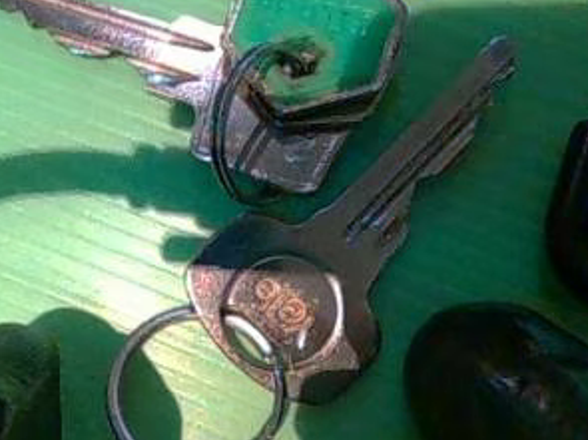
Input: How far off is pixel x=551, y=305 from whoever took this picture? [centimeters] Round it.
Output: Pixel x=551, y=305 sits about 10 centimeters away.
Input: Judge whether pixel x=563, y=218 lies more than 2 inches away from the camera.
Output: yes
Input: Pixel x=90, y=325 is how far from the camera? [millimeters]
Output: I'd say 111 millimeters.
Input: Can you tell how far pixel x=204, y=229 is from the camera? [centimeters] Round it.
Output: Its depth is about 11 centimeters.
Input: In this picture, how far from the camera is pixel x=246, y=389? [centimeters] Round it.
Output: Looks like 11 centimeters.
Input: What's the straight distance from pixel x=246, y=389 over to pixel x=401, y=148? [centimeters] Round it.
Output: Straight line: 4 centimeters.
